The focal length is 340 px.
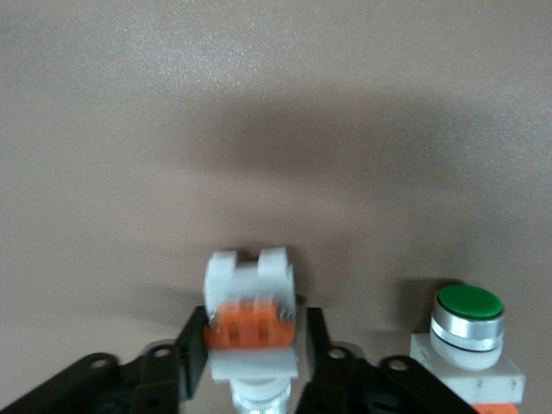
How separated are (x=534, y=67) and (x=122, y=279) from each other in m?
0.203

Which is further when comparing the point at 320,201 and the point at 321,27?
the point at 320,201

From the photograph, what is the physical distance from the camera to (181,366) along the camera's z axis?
10.9 cm

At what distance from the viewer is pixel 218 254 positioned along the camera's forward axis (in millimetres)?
157

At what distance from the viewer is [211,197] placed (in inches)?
5.94

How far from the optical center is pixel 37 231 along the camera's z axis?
159 millimetres

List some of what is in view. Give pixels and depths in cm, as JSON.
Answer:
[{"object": "red button", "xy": [251, 329], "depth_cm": 14.0}]

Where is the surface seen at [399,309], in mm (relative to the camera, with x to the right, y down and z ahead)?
(60, 49, 165)

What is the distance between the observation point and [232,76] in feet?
0.443

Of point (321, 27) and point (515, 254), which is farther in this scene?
point (515, 254)

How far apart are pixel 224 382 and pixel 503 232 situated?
0.160m

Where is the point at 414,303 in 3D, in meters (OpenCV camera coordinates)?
(0.067, 0.045, 0.164)

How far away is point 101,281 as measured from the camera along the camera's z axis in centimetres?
16.6

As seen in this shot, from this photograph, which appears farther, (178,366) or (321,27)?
(321,27)

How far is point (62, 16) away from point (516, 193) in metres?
0.202

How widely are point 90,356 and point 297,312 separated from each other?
0.305 ft

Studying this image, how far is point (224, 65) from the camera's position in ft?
0.439

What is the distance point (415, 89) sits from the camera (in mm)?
134
